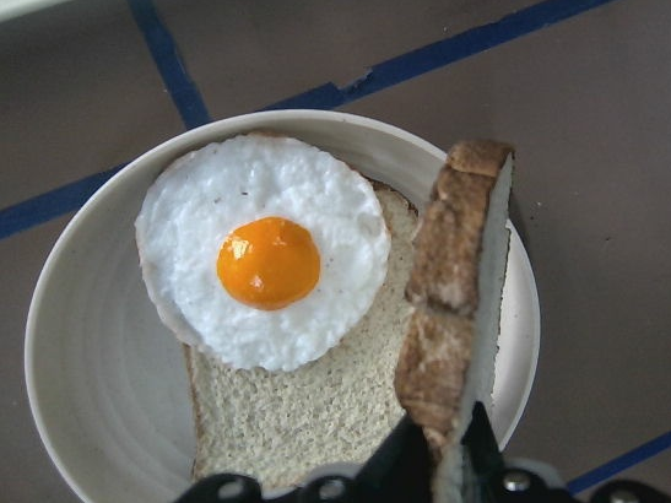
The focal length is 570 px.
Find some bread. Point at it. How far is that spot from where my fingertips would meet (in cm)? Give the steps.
Where the fingertips would meet: at (436, 436), depth: about 16.0 cm
Bread: at (454, 288), depth: about 12.8 cm
Forward = object depth - fingertip depth = 12.8 - 16.0 = -3.2 cm
Right of the fingertips: about 0.2 cm
Down from the fingertips: about -4.5 cm
Distance = sqrt(forward^2 + right^2 + down^2) = sqrt((-3.2)^2 + 0.2^2 + (-4.5)^2) = 5.5 cm
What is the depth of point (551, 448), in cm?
29.6
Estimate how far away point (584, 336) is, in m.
0.283
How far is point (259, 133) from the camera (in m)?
0.203
